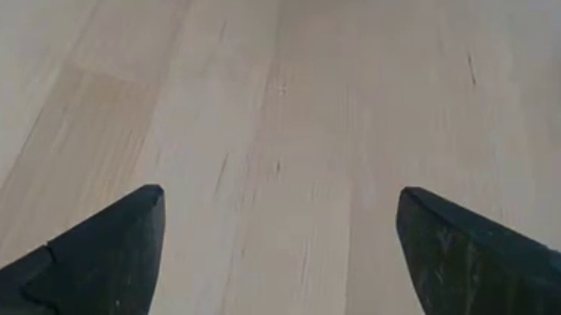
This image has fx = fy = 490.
So how far away from us is the spot at pixel [232, 160] in this picture (meters)? 0.21 m
Can you tell if the spot at pixel [17, 66] is more than 0.48 m away from the camera? No
Give the depth of the spot at pixel [23, 157] relative to the camera. Measure in meters. 0.19 m
